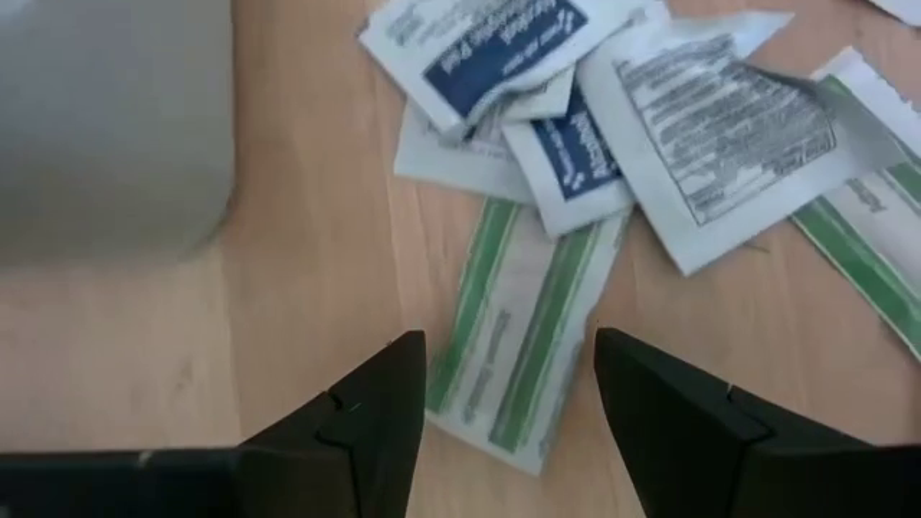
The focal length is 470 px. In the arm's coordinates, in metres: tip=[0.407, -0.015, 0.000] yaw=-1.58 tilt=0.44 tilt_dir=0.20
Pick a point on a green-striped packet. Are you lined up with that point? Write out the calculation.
Green-striped packet: at (525, 338)
Going straight down, the gripper lands at: (507, 344)
Offset right in the picture ≈ 0.005 m
Offset up in the picture ≈ 0.001 m
Picture right, in the arm's axes = (cos(yaw), sin(yaw)) = (cos(-1.58), sin(-1.58)) = (-0.009, -1.000)
Picture up, in the arm's axes = (-sin(yaw), cos(yaw)) = (1.000, -0.009)
Move = offset right × picture right + offset up × picture up = 0.005 × (-0.009, -1.000) + 0.001 × (1.000, -0.009) = (0.001, -0.005) m
Target = tip + move = (0.407, -0.015) + (0.001, -0.005) = (0.408, -0.020) m
Distance to move = √(0.001² + (-0.005)²) = 0.005 m
Lined up (within 0.02 m)? 0.005 < 0.02, so yes
